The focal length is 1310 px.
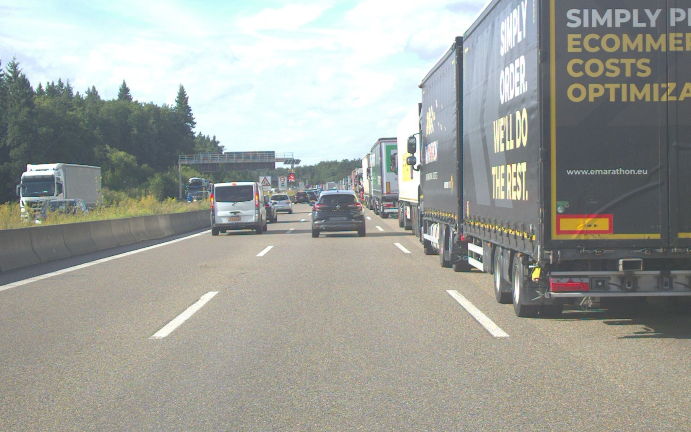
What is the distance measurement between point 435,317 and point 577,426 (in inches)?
277

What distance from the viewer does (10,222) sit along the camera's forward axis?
1154 inches

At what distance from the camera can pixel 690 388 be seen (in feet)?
33.6

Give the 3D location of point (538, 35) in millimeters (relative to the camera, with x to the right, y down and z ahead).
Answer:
(1912, -1776, 12968)

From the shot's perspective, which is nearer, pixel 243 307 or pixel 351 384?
pixel 351 384

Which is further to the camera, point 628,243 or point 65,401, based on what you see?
point 628,243

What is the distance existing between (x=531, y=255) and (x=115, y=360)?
504 cm

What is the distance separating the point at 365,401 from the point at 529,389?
141cm

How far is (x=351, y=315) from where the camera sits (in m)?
16.0

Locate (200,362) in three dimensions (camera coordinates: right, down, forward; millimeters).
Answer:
(-1305, 1311, 11784)

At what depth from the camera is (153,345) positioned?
13.1 meters

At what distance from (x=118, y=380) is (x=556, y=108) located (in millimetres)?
5149

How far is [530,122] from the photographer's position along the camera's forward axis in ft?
47.6

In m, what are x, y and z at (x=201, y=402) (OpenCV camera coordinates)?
(-1.05, 1.35, 9.57)

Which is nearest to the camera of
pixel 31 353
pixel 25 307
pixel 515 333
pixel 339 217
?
pixel 31 353

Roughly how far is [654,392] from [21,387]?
193 inches

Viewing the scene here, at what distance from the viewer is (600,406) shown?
9.35 metres

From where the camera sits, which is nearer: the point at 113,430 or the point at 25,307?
the point at 113,430

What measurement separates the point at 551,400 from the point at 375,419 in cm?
151

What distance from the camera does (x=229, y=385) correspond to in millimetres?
10286

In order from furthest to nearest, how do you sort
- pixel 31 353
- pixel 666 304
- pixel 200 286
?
pixel 200 286 > pixel 666 304 > pixel 31 353

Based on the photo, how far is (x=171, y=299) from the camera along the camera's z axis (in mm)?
18509

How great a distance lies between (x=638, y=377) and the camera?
1082cm
